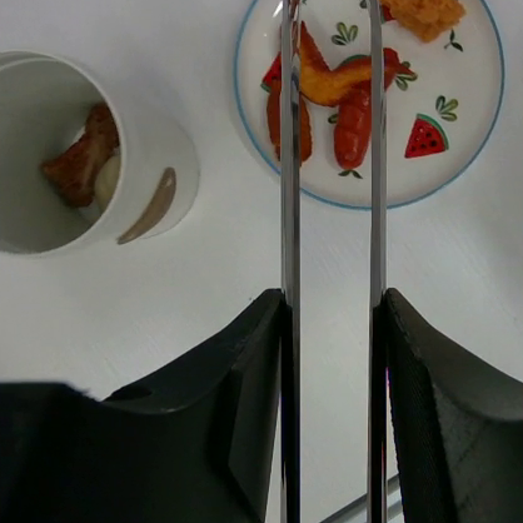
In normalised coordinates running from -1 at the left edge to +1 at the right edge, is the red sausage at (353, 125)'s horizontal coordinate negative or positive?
Positive.

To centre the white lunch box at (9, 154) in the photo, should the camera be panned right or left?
Left.

